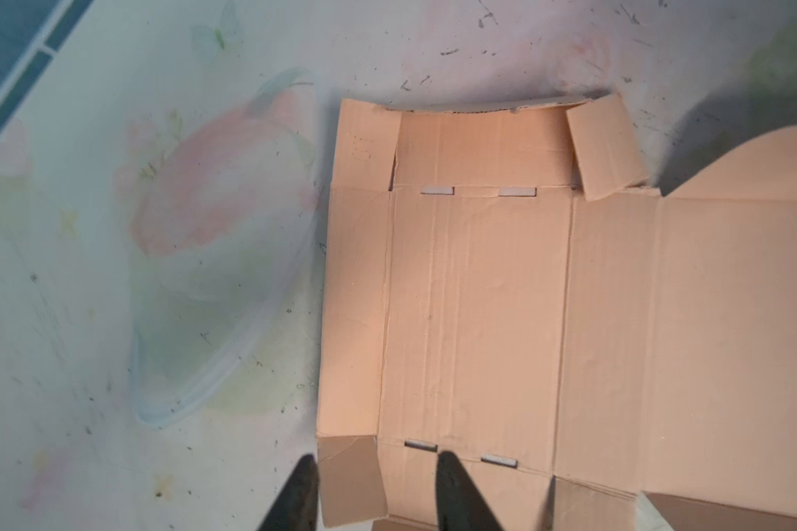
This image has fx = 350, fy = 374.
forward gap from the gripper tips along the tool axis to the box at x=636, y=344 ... 0.084 m
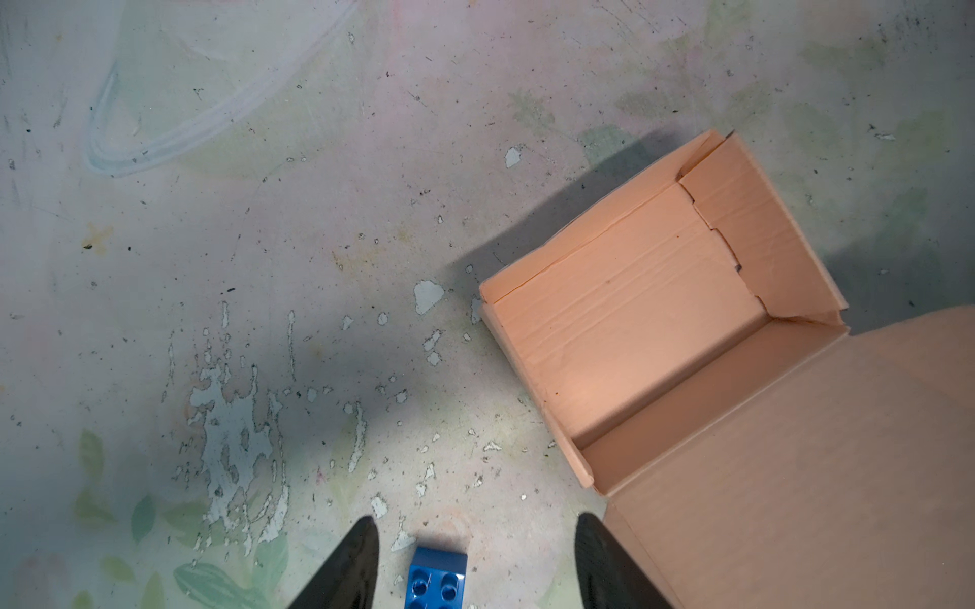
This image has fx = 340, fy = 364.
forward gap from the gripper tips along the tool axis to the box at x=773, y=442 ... 0.055 m
